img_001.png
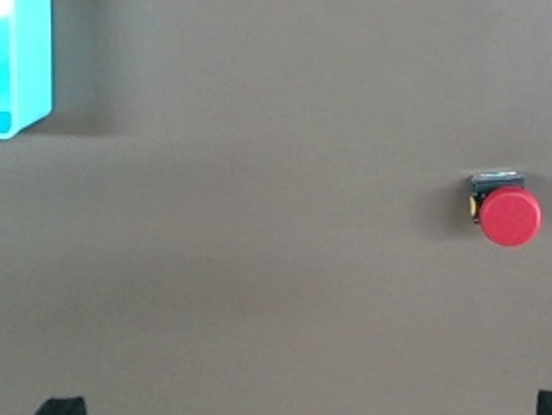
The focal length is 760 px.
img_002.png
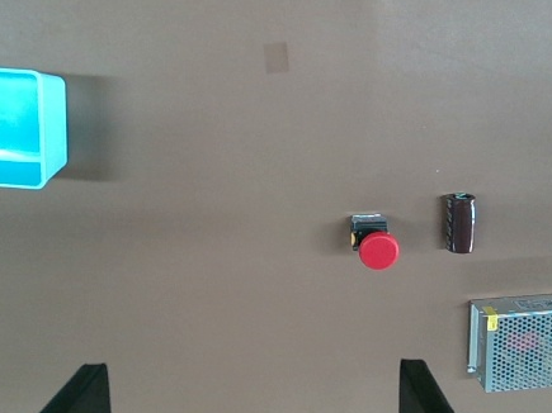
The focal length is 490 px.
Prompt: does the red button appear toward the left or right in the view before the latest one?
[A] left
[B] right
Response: [B]

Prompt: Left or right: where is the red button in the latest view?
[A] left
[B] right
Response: [B]

